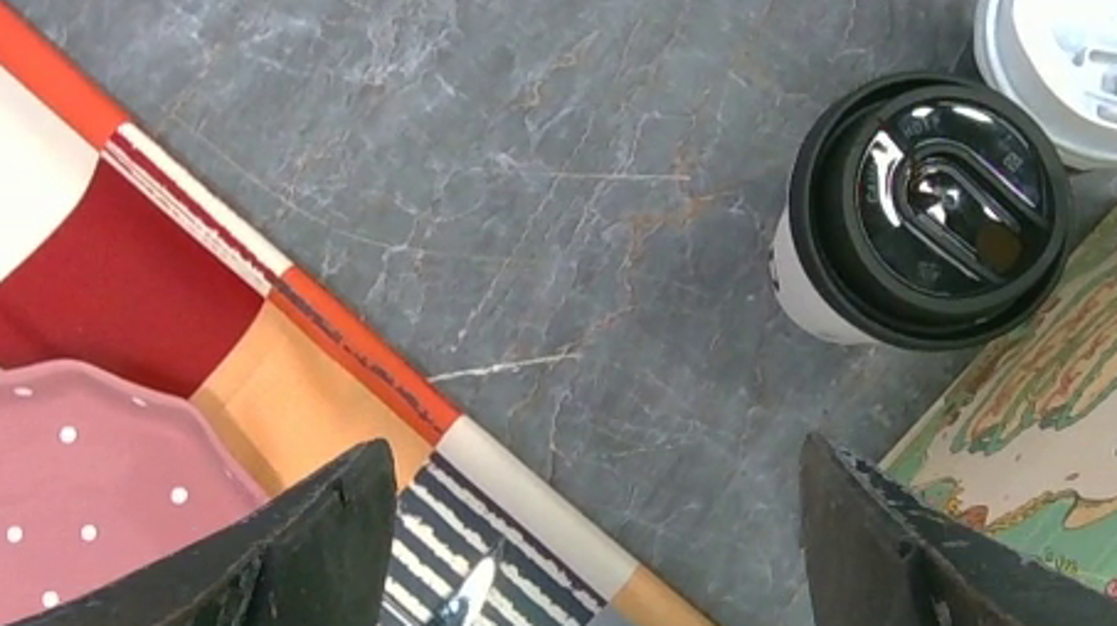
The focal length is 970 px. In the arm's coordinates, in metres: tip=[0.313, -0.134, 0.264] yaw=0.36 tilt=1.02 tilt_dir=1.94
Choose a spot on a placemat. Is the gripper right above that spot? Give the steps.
Placemat: pixel (53, 235)
Where the gripper would land: (613, 466)
Error right in the picture ≈ -0.234 m
Error up in the picture ≈ 0.098 m
Picture right, in the arm's axes = (cos(yaw), sin(yaw)) = (cos(0.36), sin(0.36)) = (0.936, 0.352)
Picture up, in the arm's axes = (-sin(yaw), cos(yaw)) = (-0.352, 0.936)
Move = error right * picture right + error up * picture up = -0.234 * (0.936, 0.352) + 0.098 * (-0.352, 0.936) = (-0.254, 0.009) m
New position = tip + move = (0.313, -0.134) + (-0.254, 0.009) = (0.059, -0.125) m
Distance to move = sqrt((-0.254)^2 + 0.009^2) = 0.254 m
Lined up (within 0.02 m)? 0.254 >= 0.02, so no
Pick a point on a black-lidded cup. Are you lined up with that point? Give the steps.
Black-lidded cup: pixel (923, 227)
Where the gripper would land: (613, 466)
Error right in the picture ≈ 0.094 m
Error up in the picture ≈ 0.068 m
Picture right, in the arm's axes = (cos(yaw), sin(yaw)) = (cos(0.36), sin(0.36)) = (0.936, 0.352)
Picture up, in the arm's axes = (-sin(yaw), cos(yaw)) = (-0.352, 0.936)
Move = error right * picture right + error up * picture up = 0.094 * (0.936, 0.352) + 0.068 * (-0.352, 0.936) = (0.064, 0.097) m
New position = tip + move = (0.313, -0.134) + (0.064, 0.097) = (0.377, -0.037) m
Distance to move = sqrt(0.064^2 + 0.097^2) = 0.116 m
Lined up (within 0.02 m)? 0.116 >= 0.02, so no
